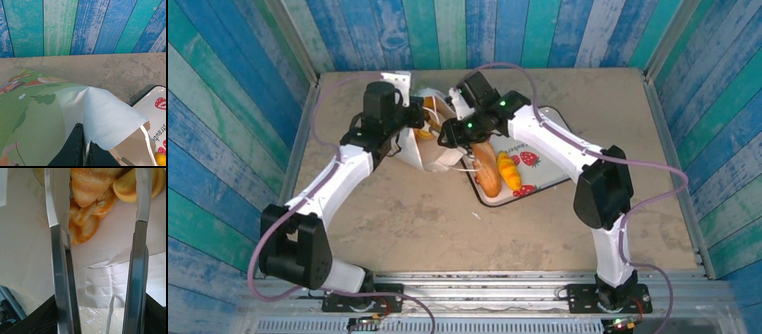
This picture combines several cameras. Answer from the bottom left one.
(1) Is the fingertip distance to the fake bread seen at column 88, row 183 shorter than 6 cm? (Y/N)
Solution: N
